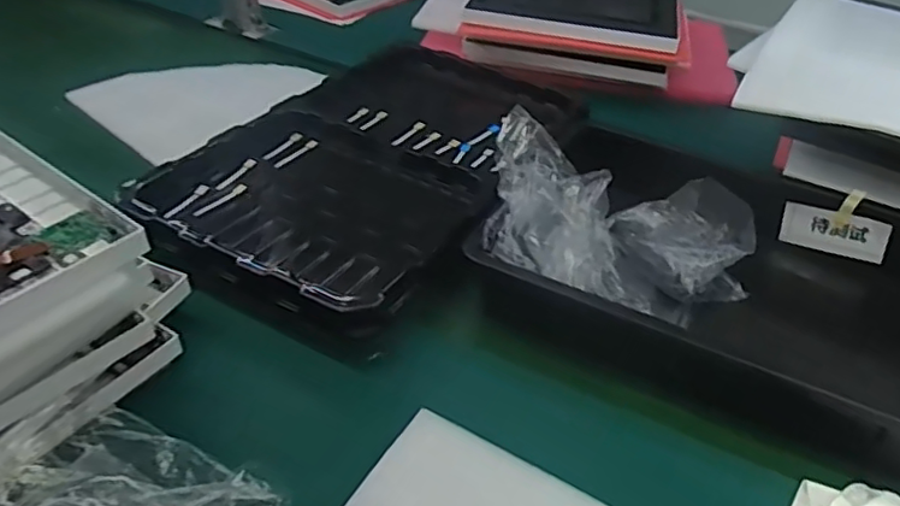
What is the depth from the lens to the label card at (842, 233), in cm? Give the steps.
Opposite edges: (781, 219), (888, 243)
Actual size across the line of sight: about 11.8 cm
Size in the image = sqrt((888 - 781)^2 + (243 - 219)^2) = 110 px
Focal length: about 690 px
Depth = focal length * actual size / size in the image = 690 * 11.8 / 110 = 74.0 cm
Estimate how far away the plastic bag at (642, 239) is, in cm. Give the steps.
Opposite edges: (497, 151), (755, 250)
Actual size across the line of sight: about 26.7 cm
Size in the image = sqrt((755 - 497)^2 + (250 - 151)^2) = 276 px
Depth = focal length * actual size / size in the image = 690 * 26.7 / 276 = 66.8 cm
